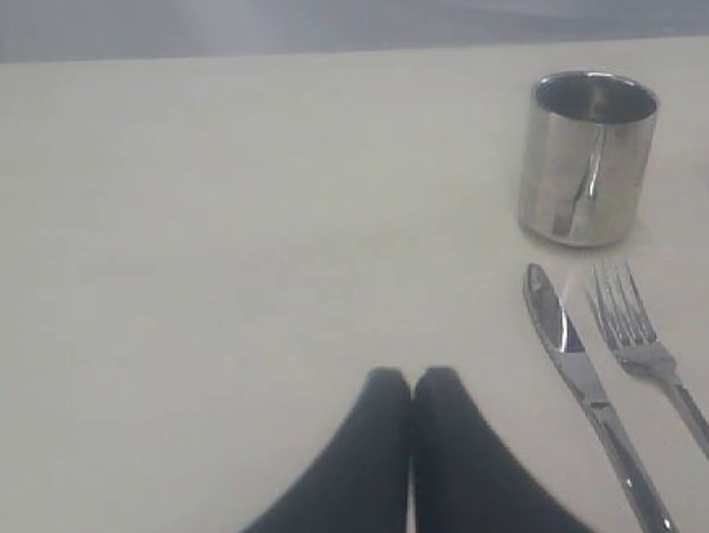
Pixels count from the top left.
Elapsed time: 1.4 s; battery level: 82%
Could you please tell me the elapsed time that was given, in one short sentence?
The elapsed time is 1.4 s.
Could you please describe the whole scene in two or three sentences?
A shiny metal cup stands on a pale tabletop, with a knife and a fork lying in front of it on the right side. The left side of the table is empty. Two dark gripper fingers reach in from the bottom of the picture.
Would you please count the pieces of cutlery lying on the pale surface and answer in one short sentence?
There are two pieces of cutlery on the surface.
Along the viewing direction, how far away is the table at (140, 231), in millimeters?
about 479mm
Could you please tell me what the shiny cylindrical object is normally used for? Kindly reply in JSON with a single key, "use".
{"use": "holding drinks"}
